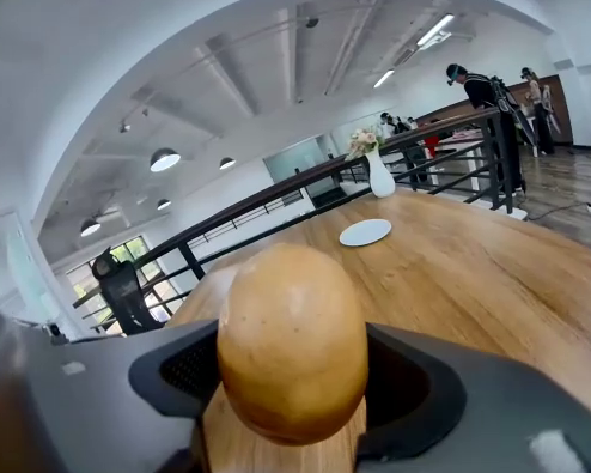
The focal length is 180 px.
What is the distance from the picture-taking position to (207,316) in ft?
1.48

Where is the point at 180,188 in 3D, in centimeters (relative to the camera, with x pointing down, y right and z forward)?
(-182.3, -441.1, 604.6)

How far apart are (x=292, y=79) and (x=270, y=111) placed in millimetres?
1756

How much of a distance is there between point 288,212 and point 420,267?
20.551 ft

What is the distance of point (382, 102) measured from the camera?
5.09 metres

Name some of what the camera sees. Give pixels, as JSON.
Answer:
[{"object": "food", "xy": [293, 338]}]

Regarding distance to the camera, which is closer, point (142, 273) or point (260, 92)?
point (260, 92)

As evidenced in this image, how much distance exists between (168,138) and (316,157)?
492.1cm

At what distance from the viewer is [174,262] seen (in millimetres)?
6340

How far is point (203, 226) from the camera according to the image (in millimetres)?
1041

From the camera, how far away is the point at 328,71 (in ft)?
13.50

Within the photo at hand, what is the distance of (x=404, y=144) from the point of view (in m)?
0.88

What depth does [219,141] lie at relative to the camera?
5723 mm

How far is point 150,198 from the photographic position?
5.44 m

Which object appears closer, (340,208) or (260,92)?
(340,208)

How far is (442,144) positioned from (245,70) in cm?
421.3

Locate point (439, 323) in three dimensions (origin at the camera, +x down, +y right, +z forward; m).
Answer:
(0.119, 0.196, 0.195)
